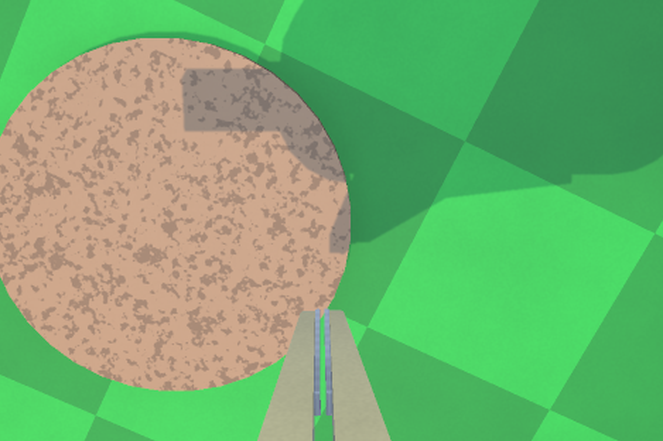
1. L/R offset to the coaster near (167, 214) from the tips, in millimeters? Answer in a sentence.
The side-to-side move that centers the gripper on the coaster near (167, 214) is 38 mm to the left.
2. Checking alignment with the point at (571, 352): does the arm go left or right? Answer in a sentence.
Relative to the end effector, the point at (571, 352) falls on the right.
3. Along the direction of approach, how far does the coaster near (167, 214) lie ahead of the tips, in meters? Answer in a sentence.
Projected onto the approach axis, the distance from the fingertips to the coaster near (167, 214) comes to 0.024 m.
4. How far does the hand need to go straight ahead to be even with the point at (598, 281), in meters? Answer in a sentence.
Projected onto the approach axis, the distance from the fingertips to the point at (598, 281) comes to 0.025 m.
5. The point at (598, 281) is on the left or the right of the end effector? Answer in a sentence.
The point at (598, 281) is positioned to the gripper's right.
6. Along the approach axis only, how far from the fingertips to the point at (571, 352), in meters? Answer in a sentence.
The axial distance from the jaws to the point at (571, 352) is 0.025 m.
